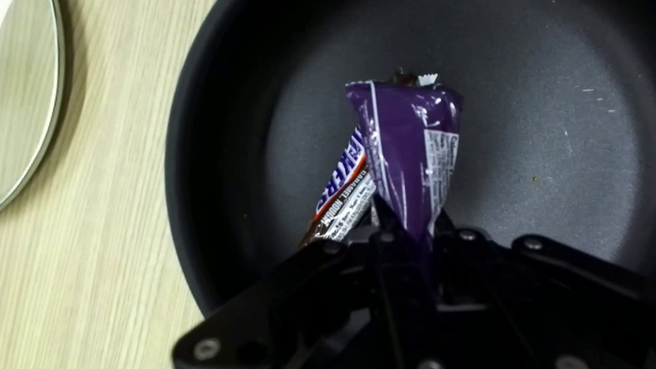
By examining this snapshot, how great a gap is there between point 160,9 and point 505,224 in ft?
0.863

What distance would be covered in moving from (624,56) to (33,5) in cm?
38.6

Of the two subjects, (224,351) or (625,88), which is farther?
(625,88)

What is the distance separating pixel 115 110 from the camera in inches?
11.07

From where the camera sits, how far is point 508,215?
22.5 centimetres

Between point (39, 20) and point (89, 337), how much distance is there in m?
0.236

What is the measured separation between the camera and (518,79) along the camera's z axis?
220 mm

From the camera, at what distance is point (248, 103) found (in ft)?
0.806

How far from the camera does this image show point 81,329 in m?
0.296

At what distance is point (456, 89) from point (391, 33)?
0.169ft

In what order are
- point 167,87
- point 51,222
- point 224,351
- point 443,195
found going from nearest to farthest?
point 224,351 → point 443,195 → point 167,87 → point 51,222

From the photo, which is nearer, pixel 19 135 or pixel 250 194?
pixel 250 194

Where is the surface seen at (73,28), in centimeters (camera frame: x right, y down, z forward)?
(-18.3, -11.2, 28.5)

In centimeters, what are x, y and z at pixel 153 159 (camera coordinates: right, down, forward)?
(-12.2, -1.7, 27.7)

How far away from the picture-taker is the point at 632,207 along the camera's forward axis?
0.213 metres

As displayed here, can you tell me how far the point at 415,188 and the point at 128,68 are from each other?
234mm

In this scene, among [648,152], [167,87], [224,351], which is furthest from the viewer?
[167,87]

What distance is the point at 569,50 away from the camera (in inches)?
8.35

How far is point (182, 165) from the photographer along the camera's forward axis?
211mm

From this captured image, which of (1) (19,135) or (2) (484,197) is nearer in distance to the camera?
(2) (484,197)

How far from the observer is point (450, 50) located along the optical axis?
0.227m

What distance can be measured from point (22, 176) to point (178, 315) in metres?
0.154

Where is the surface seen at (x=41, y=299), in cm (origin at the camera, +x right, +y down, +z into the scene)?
(-21.8, 8.8, 30.3)
